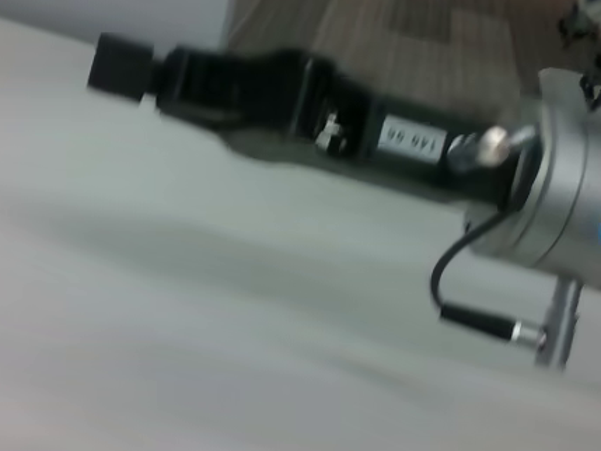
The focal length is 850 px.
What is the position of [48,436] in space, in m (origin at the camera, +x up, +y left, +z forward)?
(-0.080, 0.096, 0.325)

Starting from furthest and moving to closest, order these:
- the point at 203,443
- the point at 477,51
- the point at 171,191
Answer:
the point at 477,51
the point at 171,191
the point at 203,443

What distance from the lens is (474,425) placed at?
0.380 metres

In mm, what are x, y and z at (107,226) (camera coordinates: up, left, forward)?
(0, 101, 441)

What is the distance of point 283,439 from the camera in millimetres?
349

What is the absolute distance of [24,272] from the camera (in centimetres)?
39.7

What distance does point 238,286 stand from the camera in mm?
424

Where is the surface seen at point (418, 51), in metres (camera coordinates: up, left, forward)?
(0.562, -0.377, 2.764)

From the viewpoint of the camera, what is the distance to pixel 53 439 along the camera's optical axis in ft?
1.063

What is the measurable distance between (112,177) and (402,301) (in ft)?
0.579

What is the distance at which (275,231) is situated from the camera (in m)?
0.469

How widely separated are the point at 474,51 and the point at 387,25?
0.300 meters

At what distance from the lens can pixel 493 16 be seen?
3213mm

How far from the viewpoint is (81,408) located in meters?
0.339

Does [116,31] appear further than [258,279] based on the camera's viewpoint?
Yes

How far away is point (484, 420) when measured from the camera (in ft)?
1.257

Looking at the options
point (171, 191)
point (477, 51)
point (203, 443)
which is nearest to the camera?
point (203, 443)

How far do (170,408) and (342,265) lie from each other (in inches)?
5.58

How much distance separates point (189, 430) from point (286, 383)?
0.052 metres

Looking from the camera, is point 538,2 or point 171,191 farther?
point 538,2

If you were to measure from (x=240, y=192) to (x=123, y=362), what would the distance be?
15.8 cm

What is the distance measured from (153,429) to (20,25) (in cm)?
39.9
